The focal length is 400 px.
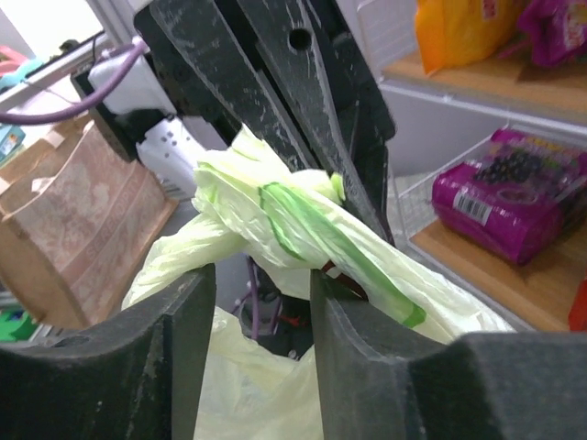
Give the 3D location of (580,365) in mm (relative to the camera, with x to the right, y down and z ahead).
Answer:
(23, 12, 33)

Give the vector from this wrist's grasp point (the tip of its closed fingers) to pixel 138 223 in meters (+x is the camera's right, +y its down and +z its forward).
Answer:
(-0.289, -0.012, 0.607)

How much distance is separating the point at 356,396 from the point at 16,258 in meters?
0.645

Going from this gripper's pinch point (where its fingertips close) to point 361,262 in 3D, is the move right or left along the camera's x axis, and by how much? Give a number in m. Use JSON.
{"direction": "right", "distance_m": 0.030}

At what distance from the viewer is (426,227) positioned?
21.99 inches

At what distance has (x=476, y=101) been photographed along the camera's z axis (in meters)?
0.321

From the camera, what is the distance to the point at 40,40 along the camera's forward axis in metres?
2.694

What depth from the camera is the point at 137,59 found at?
0.344 meters

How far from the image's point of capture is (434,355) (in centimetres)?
4.0

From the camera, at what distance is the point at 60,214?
0.564 metres

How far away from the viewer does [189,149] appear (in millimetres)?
482

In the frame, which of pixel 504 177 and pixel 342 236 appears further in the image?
pixel 504 177

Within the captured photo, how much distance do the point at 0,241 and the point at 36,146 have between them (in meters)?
0.233

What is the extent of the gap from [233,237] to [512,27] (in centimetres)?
34.5

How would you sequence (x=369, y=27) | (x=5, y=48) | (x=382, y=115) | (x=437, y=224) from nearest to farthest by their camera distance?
(x=382, y=115), (x=369, y=27), (x=437, y=224), (x=5, y=48)

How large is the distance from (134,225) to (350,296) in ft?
2.347

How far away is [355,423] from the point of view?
2.53 inches

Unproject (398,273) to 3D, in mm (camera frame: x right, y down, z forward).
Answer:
(28, 14, 107)

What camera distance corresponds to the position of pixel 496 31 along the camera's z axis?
0.341m

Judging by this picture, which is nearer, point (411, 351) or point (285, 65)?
point (411, 351)

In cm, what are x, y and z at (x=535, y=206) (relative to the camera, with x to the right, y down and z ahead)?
(25.8, -1.4, 43.5)

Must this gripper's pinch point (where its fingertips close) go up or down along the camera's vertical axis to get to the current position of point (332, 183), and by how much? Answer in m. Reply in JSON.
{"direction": "up", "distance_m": 0.029}

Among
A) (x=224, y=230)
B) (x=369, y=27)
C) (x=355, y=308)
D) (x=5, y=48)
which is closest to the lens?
(x=355, y=308)

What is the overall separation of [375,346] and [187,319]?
51 mm

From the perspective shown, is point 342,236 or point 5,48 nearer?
point 342,236

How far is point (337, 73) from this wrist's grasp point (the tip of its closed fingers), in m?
0.083

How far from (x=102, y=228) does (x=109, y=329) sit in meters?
0.641
